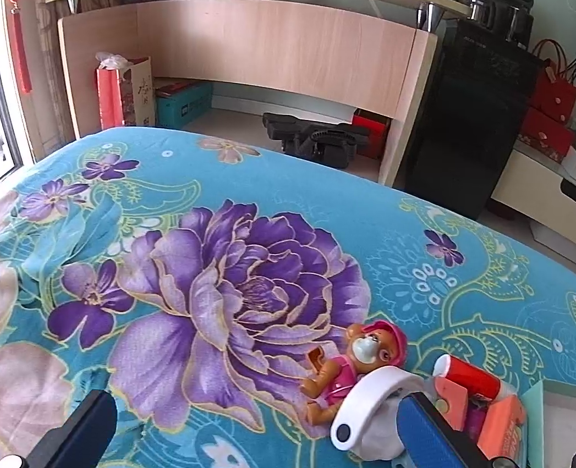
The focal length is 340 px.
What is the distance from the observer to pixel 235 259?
263mm

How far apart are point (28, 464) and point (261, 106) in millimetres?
1694

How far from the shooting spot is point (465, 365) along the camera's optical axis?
196mm

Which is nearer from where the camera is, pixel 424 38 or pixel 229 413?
pixel 229 413

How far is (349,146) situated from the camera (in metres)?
1.031

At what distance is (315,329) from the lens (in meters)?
0.228

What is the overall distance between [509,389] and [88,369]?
29.4 centimetres

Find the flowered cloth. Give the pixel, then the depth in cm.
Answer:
(192, 247), 26.5 cm

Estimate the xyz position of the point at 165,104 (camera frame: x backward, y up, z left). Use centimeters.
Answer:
(-132.8, 58.1, 51.0)

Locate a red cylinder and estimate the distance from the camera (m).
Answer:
[468,375], 0.191 m

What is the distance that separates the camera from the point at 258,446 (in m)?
0.157

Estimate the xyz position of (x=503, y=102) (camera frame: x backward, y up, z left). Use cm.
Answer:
(-92.2, 48.1, -73.3)

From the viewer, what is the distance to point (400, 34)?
106.1 centimetres

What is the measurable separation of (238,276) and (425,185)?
1135 millimetres

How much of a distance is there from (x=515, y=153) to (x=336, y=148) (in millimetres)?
679

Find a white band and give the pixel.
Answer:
[368, 401]

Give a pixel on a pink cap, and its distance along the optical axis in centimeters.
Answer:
(395, 333), 19.2 centimeters

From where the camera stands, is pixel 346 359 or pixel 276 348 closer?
pixel 346 359

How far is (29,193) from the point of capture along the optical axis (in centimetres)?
29.2

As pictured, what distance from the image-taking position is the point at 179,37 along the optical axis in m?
1.284

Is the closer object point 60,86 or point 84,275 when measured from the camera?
point 84,275
